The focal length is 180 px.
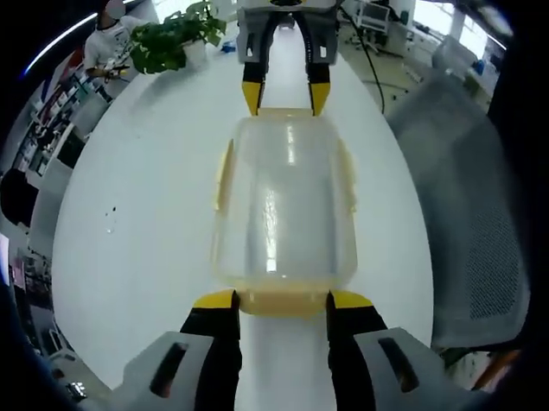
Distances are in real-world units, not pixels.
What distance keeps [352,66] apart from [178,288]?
2593 millimetres

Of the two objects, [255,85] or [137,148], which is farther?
[137,148]

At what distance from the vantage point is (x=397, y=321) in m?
0.168

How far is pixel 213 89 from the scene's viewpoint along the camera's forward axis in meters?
0.399

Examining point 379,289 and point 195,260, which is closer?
point 379,289

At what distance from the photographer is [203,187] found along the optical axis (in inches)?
10.92

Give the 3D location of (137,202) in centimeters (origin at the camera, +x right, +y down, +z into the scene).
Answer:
(-27.2, -0.6, 28.7)

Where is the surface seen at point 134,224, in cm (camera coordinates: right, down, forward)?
(-26.3, 3.7, 26.9)

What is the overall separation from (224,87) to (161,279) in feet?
1.490

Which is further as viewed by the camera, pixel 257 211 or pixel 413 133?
pixel 413 133

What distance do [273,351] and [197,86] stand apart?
2.066ft

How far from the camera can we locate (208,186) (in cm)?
27.7

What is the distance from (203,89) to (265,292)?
52.2 centimetres

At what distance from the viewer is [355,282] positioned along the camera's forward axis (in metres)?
0.200

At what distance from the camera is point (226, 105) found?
0.356 metres

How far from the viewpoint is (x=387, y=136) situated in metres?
0.280

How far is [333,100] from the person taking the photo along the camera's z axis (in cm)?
32.9
